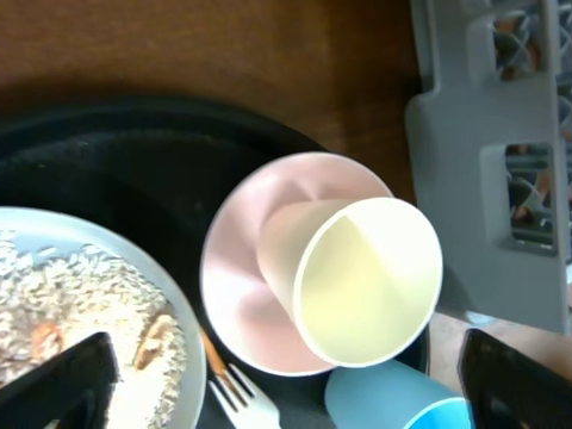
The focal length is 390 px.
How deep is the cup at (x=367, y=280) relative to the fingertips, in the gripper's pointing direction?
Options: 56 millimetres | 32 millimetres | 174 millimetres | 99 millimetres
99 millimetres

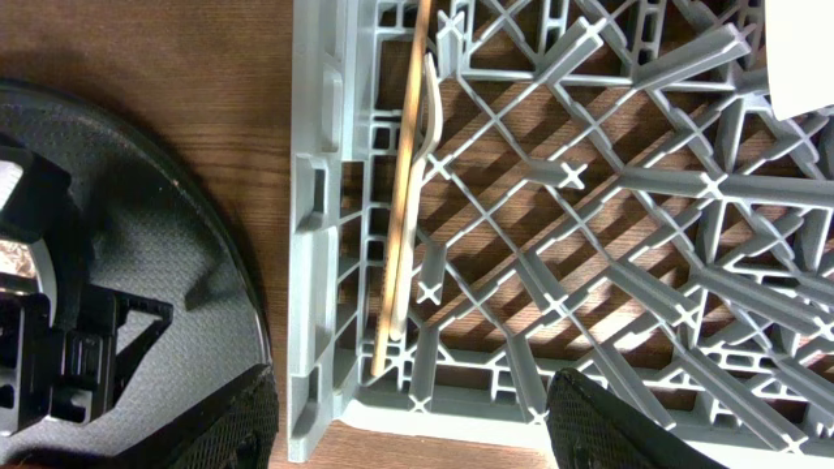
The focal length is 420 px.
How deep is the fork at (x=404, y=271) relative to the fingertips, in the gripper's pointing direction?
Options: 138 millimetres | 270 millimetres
138 millimetres

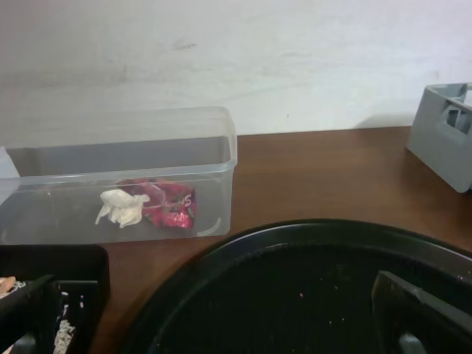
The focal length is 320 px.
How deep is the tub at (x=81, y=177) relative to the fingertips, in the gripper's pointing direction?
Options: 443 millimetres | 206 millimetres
206 millimetres

